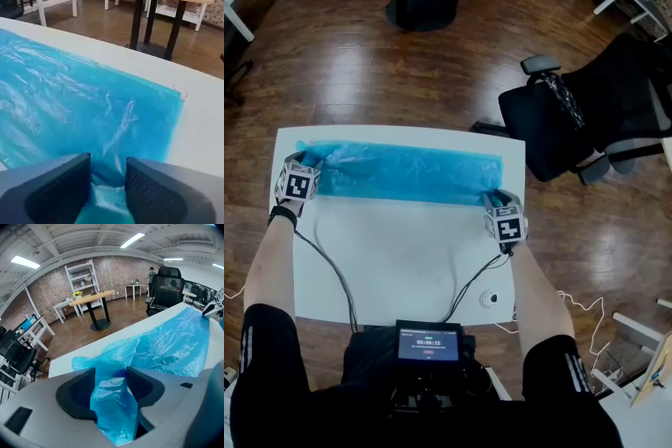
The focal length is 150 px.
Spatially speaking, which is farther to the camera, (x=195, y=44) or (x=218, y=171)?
(x=195, y=44)

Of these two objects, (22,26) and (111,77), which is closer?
(111,77)

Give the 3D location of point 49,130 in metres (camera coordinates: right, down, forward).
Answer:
(-0.053, 0.017, 0.129)

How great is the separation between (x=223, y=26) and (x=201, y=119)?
11.639 feet

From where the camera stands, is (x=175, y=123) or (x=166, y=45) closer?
(x=175, y=123)

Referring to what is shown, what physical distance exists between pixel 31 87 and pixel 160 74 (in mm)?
156

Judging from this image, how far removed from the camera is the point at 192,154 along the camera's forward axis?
12.7cm

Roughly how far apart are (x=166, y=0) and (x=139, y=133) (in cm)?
358.3

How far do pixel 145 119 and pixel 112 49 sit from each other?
0.480ft

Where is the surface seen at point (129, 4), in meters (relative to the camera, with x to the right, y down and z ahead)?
(0.434, -2.493, 3.018)

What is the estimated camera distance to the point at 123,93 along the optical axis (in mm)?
140

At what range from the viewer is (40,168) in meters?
0.083

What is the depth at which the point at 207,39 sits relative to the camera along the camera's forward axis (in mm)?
2086

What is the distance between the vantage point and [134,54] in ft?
0.731

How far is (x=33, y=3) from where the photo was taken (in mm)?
2560

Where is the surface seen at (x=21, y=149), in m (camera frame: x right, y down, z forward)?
(-0.076, 0.034, 0.121)

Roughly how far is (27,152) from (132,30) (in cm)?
149.6

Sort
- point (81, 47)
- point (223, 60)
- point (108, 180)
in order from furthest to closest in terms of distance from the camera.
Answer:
point (223, 60) > point (81, 47) > point (108, 180)

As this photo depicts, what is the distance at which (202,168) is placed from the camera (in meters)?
0.119

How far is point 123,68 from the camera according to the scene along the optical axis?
19.6 centimetres

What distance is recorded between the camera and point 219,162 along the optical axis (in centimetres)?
12.2

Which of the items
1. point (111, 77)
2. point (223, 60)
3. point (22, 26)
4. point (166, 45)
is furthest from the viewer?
point (166, 45)
